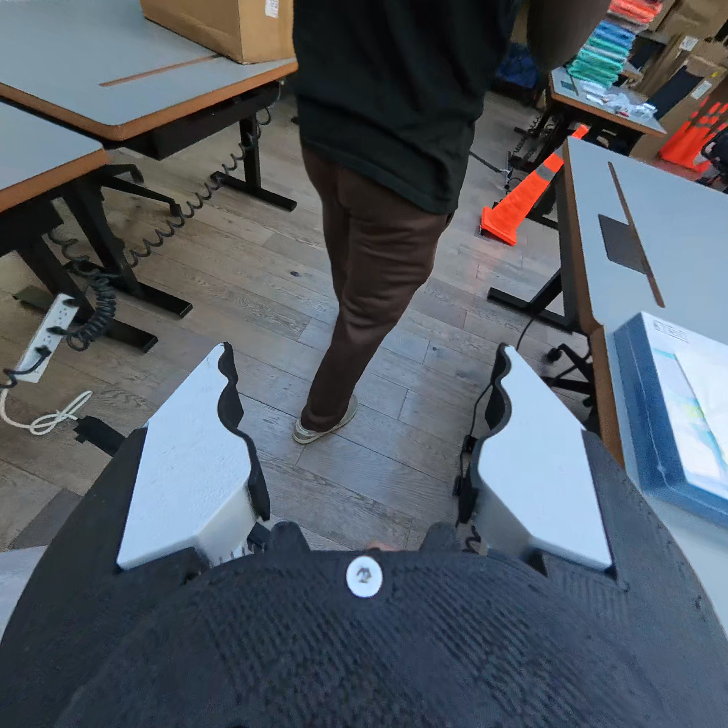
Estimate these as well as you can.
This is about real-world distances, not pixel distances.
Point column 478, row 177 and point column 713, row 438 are 124.7 inches apart.
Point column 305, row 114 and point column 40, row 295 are 54.3 inches apart.
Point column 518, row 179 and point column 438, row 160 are 127.8 inches apart.
